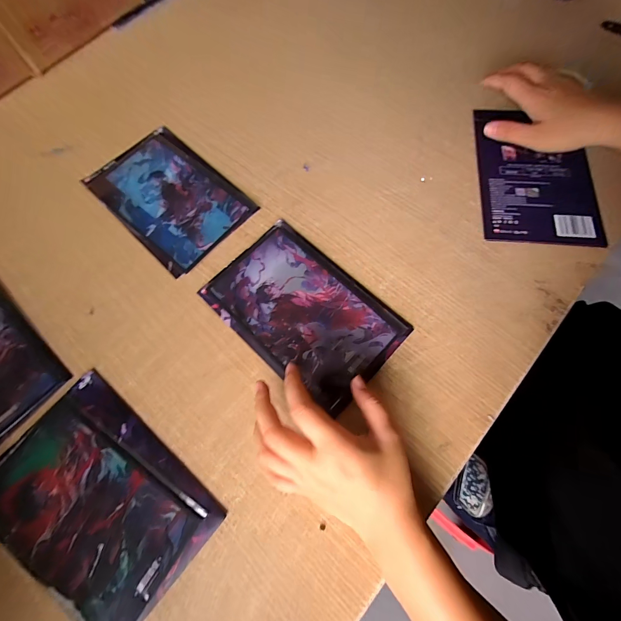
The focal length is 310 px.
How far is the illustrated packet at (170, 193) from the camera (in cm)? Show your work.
Endpoints: (126, 150), (218, 243)
Actual span: about 15.3 cm
Apparent span = sqrt((218 - 126)^2 + (243 - 150)^2) = 131 px
Distance = focal length * actual span / apparent span = 310 * 15.3 / 131 = 36.2 cm
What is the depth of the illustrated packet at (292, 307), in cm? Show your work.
Endpoints: (235, 259), (374, 375)
Actual span: about 18.2 cm
Apparent span = sqrt((374 - 235)^2 + (375 - 259)^2) = 181 px
Distance = focal length * actual span / apparent span = 310 * 18.2 / 181 = 31.2 cm
